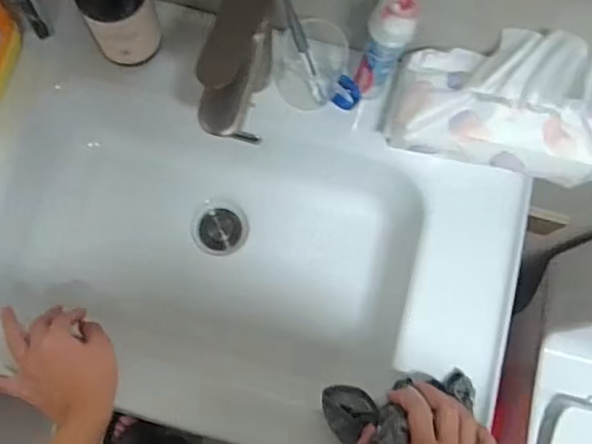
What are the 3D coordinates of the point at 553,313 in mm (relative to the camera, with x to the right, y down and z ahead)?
(482, 172, 1075)

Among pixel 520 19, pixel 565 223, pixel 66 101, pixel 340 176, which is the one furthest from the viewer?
pixel 565 223

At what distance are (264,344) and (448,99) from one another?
0.379 m

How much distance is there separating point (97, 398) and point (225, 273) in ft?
0.900

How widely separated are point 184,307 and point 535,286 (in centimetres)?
80.5

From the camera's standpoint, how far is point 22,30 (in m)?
0.638

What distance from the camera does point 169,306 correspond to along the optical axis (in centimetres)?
74.1

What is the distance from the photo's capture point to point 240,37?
1.670 ft

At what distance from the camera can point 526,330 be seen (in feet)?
4.042

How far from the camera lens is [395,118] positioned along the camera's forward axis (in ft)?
2.055

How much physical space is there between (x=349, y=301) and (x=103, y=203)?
1.143ft

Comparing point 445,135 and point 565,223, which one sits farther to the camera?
point 565,223

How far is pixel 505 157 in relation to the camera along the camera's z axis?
1.966 ft

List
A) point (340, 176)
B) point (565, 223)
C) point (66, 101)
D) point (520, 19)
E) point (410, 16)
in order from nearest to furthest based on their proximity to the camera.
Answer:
point (410, 16) < point (520, 19) < point (66, 101) < point (340, 176) < point (565, 223)

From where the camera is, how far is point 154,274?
74.2 centimetres

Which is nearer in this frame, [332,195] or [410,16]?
[410,16]

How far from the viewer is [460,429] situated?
20.93 inches

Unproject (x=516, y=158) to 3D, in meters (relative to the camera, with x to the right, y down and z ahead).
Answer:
(0.229, -0.065, 0.598)

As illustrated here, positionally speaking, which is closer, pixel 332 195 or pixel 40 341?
pixel 40 341

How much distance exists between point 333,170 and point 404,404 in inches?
12.88

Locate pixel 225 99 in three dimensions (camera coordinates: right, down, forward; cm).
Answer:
(-6.7, -11.7, 53.3)

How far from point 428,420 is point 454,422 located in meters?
0.024

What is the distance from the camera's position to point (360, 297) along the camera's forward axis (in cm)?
72.9
